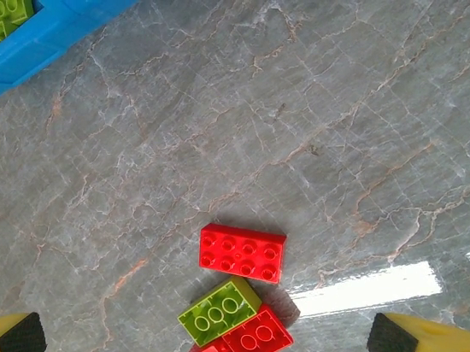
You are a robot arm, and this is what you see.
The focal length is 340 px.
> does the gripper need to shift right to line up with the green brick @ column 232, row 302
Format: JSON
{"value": true}
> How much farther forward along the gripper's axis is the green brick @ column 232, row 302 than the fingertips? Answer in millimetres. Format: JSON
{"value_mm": 136}
